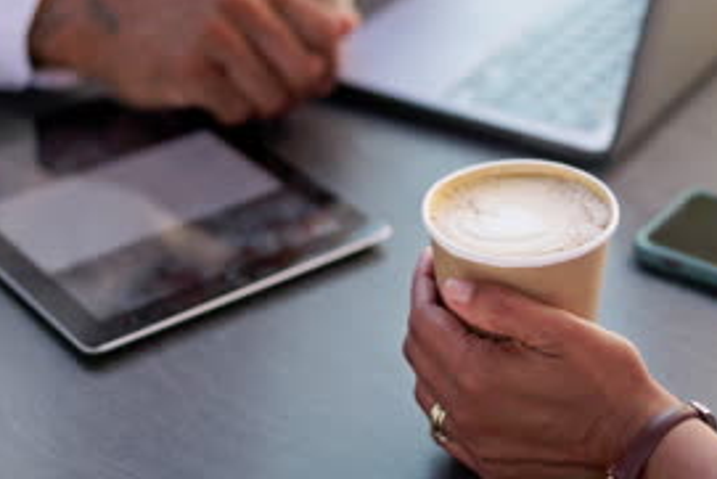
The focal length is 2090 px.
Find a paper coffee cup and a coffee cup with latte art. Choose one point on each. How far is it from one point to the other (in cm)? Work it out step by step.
Paper coffee cup: pixel (527, 271), depth ≈ 94.3 cm
Coffee cup with latte art: pixel (525, 231), depth ≈ 96.4 cm
Gap in the image plane ≈ 1.7 cm
Depth gap = 96.4 - 94.3 = 2.1 cm
Distance = sqrt(gap in the image plane^2 + depth gap^2) = sqrt(1.7^2 + 2.1^2) = 2.7 cm
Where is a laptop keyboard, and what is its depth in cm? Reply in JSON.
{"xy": [570, 56], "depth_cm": 131.2}
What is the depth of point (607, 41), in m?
1.331
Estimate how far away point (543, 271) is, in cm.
94.5
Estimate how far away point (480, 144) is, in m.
1.228
